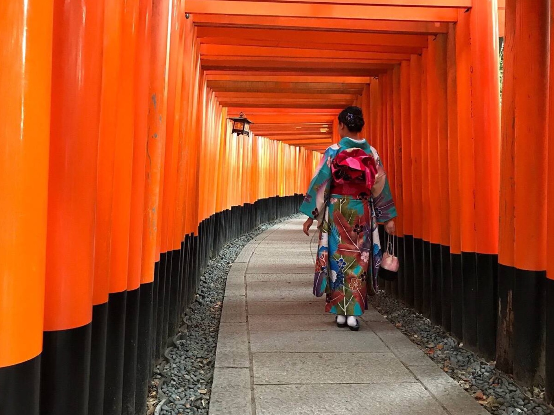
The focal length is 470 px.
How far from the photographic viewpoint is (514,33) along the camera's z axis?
2790 millimetres

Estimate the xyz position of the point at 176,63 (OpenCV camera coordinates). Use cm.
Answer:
(-67, -97, 316)

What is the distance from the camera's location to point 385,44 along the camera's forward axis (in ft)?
14.2

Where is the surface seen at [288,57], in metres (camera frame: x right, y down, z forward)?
(0.13, -1.61, 5.05)

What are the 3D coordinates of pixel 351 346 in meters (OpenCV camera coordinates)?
(0.57, 1.05, 3.58)

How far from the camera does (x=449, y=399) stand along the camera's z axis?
2614 millimetres

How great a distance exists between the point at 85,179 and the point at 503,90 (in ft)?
8.67

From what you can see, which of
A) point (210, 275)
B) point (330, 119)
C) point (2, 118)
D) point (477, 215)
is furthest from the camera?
point (330, 119)

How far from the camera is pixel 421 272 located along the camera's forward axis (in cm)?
460

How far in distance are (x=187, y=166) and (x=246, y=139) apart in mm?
7855

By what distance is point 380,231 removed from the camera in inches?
230

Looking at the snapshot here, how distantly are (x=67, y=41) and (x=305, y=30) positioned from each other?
131 inches

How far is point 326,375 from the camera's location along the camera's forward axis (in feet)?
9.80

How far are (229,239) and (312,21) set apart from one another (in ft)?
22.5

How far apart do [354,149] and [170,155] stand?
5.44ft

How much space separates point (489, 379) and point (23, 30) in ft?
10.0

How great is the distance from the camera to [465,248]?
11.5 feet

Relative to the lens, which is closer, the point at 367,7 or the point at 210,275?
the point at 367,7

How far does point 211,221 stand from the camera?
7.45 metres

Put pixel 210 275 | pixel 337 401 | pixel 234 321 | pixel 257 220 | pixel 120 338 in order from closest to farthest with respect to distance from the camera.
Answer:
pixel 120 338 < pixel 337 401 < pixel 234 321 < pixel 210 275 < pixel 257 220

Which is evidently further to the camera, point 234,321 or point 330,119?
point 330,119

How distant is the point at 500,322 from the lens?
9.88ft

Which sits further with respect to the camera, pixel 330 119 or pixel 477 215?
pixel 330 119
